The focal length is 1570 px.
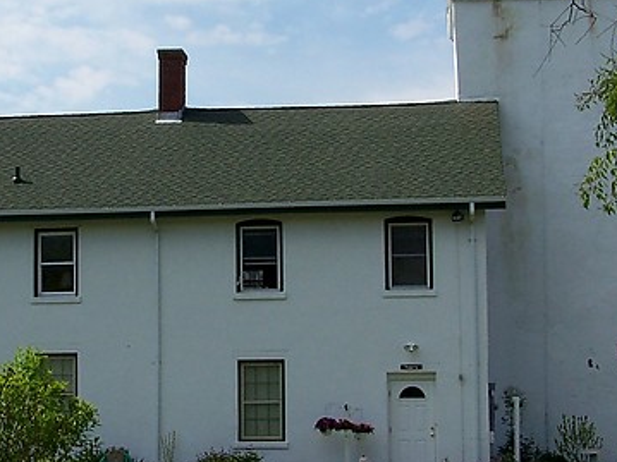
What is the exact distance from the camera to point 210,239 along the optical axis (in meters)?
31.0

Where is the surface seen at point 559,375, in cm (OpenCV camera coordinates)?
(506, 292, 3222)

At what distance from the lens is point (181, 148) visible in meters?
33.0

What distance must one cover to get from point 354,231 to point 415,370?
9.60ft

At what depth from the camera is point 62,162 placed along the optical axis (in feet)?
108

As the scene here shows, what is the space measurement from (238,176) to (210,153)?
4.32 feet

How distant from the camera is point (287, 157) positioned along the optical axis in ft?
106

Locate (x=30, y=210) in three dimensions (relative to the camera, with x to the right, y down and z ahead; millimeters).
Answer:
(-5545, -410, 31000)

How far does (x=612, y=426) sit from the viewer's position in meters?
31.9

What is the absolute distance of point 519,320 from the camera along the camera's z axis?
32363 millimetres

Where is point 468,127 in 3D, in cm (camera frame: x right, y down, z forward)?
(327, -212, 3251)

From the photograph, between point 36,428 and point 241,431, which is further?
point 241,431

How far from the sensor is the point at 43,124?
34963 mm

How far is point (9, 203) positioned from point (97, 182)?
6.04 feet

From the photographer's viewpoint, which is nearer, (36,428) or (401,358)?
(36,428)

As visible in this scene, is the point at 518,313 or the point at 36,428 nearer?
the point at 36,428

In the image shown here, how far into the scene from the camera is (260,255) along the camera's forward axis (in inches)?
1219

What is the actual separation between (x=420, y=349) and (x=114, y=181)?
7.12 m

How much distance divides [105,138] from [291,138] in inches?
162

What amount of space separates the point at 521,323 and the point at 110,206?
28.5ft

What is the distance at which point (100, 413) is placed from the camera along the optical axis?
3075 cm
